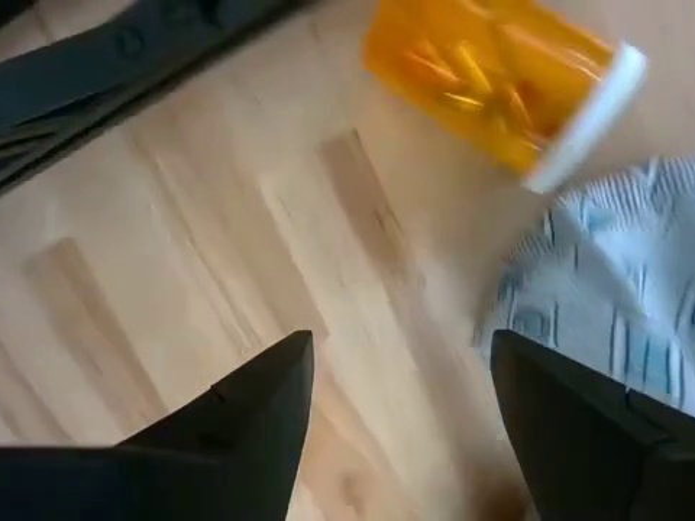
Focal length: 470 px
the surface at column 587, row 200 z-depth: 14.2 cm
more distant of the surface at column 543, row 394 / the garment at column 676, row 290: the garment at column 676, row 290
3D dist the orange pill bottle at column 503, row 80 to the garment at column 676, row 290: 8.0 cm
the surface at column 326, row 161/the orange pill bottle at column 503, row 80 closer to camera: the orange pill bottle at column 503, row 80
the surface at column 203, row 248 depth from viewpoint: 19.5 cm
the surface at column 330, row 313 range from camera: 18.8 cm
